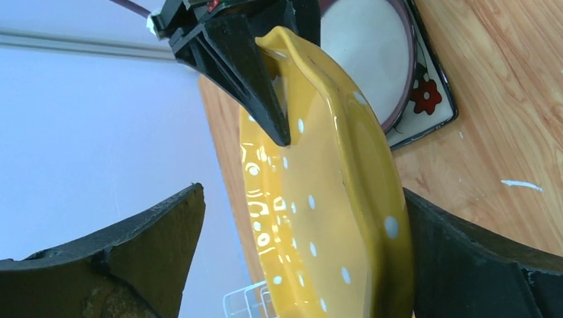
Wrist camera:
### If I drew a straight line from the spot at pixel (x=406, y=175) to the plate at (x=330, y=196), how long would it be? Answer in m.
Just about 0.252 metres.

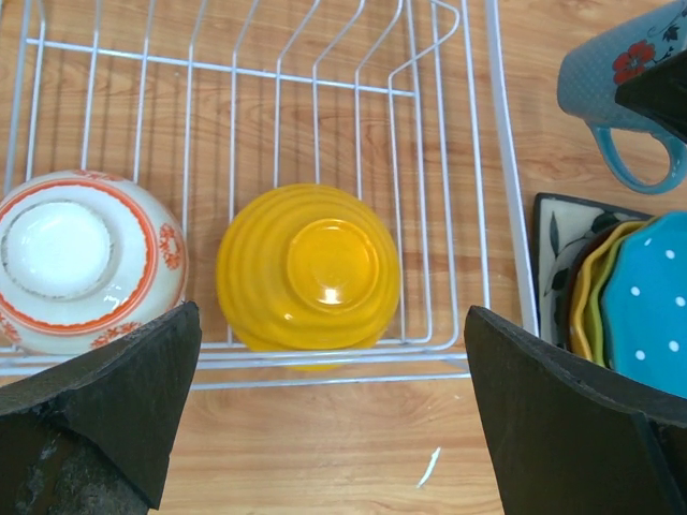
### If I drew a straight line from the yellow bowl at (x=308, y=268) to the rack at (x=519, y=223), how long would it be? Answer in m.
Just about 0.122 metres.

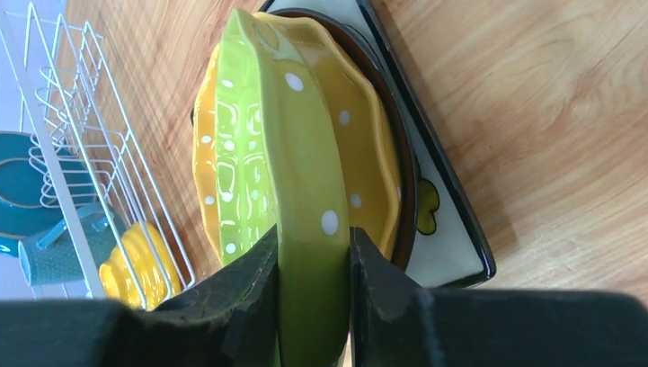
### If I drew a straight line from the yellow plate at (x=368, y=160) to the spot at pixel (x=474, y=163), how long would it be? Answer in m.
Just about 0.065 metres.

